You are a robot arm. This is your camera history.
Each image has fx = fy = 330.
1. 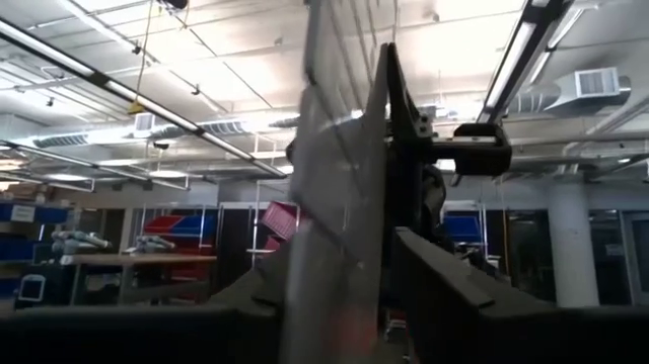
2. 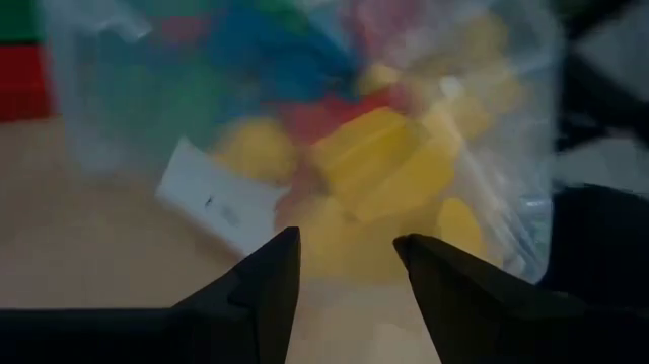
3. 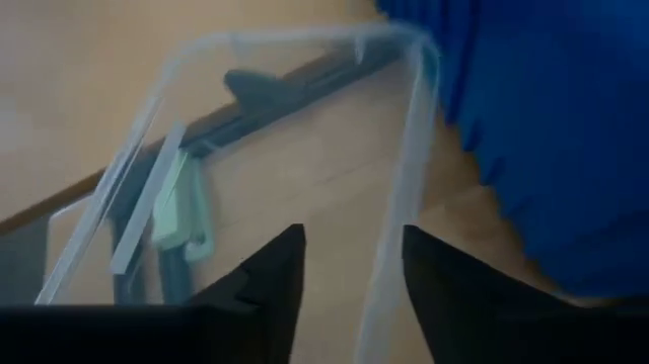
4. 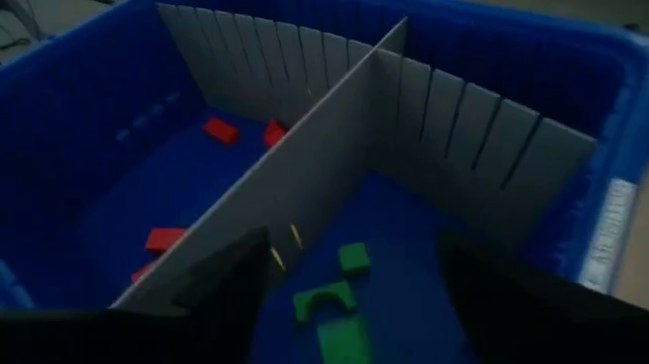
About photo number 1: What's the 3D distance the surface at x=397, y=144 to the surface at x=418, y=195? The distance is about 0.05 m.
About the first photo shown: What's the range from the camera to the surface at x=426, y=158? Roughly 0.27 m from the viewpoint.
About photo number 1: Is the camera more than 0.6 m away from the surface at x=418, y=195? no
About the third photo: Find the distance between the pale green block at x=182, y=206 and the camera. It's 0.33 m away.
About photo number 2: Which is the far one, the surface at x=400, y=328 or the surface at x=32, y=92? My answer is the surface at x=400, y=328.
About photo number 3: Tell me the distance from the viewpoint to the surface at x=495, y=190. Estimated at 0.27 m.
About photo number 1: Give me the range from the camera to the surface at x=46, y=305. 2.79 m or so.
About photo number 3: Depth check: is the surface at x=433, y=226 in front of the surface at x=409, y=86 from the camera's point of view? yes
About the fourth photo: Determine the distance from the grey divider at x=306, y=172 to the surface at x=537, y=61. Around 0.23 m.
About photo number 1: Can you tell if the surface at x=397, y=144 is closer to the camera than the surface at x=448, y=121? yes
